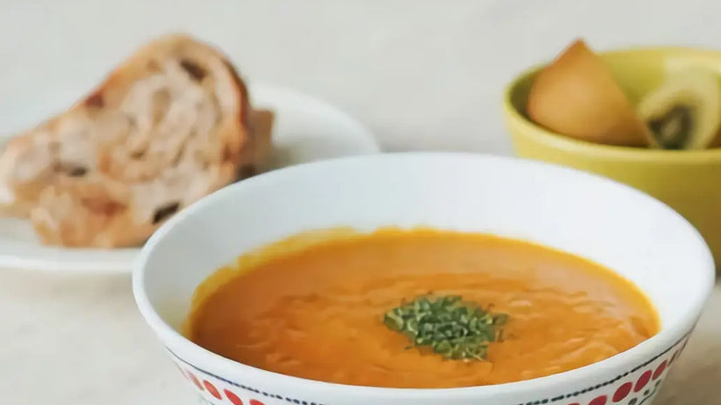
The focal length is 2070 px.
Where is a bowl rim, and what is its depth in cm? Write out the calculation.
Position in the image: (415, 393)
Opposite edges: (139, 309), (704, 306)
Span in the image = sqrt((704 - 139)^2 + (309 - 306)^2) = 565 px
True span ≈ 14.3 cm
Distance = focal length * true span / span in the image = 2070 * 14.3 / 565 = 52.4 cm
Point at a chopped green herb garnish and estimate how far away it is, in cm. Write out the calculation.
Position in the image: (446, 327)
Opposite edges: (385, 314), (500, 335)
Span in the image = sqrt((500 - 385)^2 + (335 - 314)^2) = 117 px
True span ≈ 3.2 cm
Distance = focal length * true span / span in the image = 2070 * 3.2 / 117 = 56.6 cm
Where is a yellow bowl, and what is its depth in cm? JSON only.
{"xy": [692, 176], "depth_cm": 66.9}
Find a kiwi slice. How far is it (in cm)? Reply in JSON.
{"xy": [697, 113], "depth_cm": 69.9}
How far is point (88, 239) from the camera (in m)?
0.682
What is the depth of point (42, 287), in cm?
68.9
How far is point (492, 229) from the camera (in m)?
0.636
